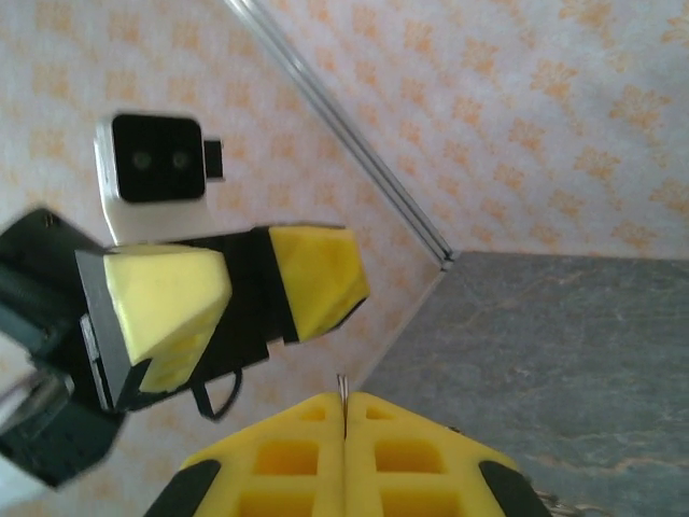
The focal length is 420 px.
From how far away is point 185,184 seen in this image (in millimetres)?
207

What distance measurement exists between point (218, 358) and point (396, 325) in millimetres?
724

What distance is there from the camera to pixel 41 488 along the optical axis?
0.270 metres

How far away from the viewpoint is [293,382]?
0.831 metres

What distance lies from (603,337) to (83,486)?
0.814m

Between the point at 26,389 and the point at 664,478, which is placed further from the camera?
the point at 664,478

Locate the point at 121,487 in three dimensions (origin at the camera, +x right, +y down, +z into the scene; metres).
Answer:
(-0.383, 0.391, 0.701)

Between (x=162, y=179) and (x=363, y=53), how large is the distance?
21.71 inches

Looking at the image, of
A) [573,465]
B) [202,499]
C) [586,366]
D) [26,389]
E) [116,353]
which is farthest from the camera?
[586,366]

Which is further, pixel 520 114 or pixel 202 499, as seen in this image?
pixel 520 114

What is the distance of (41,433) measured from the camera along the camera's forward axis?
9.70 inches

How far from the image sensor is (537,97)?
512mm

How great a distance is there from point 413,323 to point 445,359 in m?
0.138

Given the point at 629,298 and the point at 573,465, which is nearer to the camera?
the point at 573,465

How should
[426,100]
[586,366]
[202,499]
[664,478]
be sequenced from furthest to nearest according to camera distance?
1. [426,100]
2. [586,366]
3. [664,478]
4. [202,499]

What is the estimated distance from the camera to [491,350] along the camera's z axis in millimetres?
637

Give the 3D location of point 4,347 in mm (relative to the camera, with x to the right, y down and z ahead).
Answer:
(-514, 138, 623)

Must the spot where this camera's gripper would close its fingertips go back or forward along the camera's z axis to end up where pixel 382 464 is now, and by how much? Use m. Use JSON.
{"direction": "back", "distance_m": 0.022}

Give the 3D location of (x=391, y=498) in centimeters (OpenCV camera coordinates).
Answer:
(0.6, 3.3, 5.7)

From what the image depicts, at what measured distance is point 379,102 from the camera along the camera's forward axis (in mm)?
728

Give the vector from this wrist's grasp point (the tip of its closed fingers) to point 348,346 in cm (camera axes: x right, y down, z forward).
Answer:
(-0.2, 15.6, 79.0)

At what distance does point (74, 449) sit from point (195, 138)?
0.206m

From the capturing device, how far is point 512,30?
1.541 ft

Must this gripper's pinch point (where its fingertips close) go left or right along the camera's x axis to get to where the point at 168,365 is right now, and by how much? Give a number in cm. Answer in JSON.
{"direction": "left", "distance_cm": 6.0}

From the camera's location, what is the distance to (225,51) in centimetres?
74.5

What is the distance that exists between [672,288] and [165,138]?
1.932ft

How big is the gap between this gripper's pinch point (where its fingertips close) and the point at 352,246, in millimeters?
85
